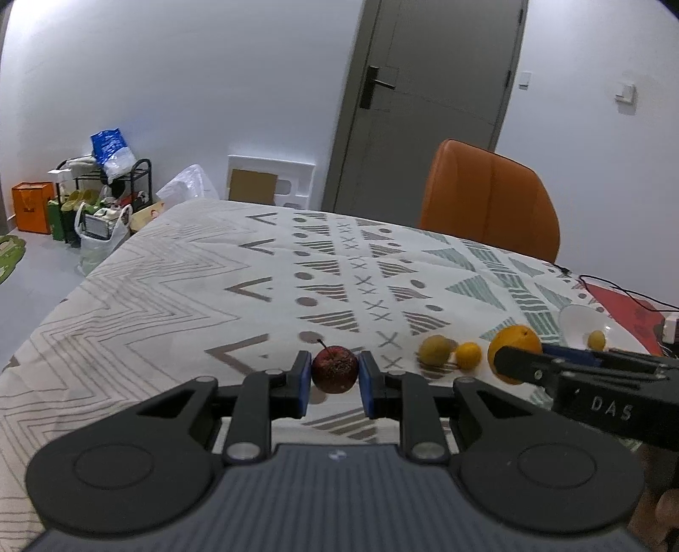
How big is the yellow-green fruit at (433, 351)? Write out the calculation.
Physical size ≈ 2.6 cm
Edge pixels: (427, 365), (442, 336)
Size in pixels = √((442 - 427)² + (365 - 336)²) = 33 px
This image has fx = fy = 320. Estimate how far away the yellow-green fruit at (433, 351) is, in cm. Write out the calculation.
Distance from the camera = focal length × physical size / size in pixels = 320 × 2.6 / 33 = 25.2 cm
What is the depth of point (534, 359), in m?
0.147
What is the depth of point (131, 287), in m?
0.245
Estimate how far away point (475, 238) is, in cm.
77.0
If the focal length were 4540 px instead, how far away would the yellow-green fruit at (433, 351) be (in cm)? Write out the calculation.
Distance from the camera = focal length × physical size / size in pixels = 4540 × 2.6 / 33 = 357.7 cm
